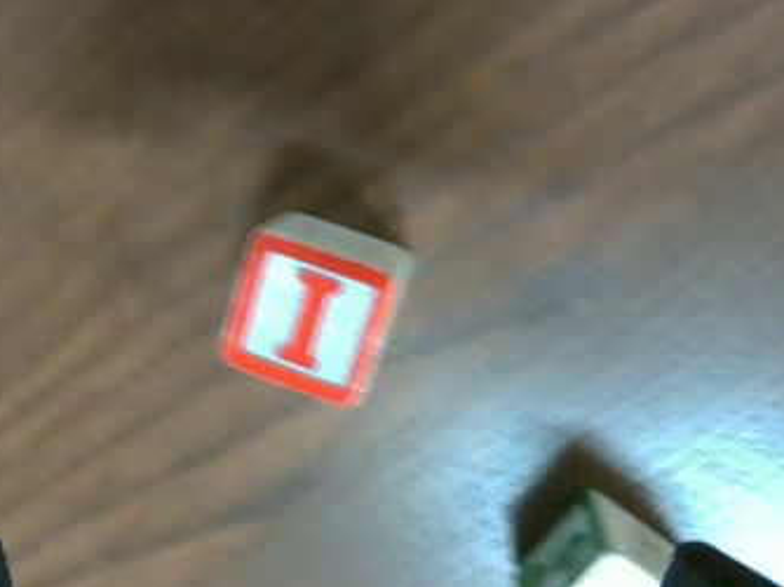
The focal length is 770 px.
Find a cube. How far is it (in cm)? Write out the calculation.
Pixel: (318, 287)
Edges: (239, 281), (388, 332)
Apparent size = √((388 - 239)² + (332 - 281)²) = 157 px
Actual size ≈ 3.1 cm
Depth = focal length · actual size / apparent size = 770 · 3.1 / 157 = 15.2 cm
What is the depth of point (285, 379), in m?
0.16
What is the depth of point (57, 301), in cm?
19.8
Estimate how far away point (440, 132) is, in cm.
16.9
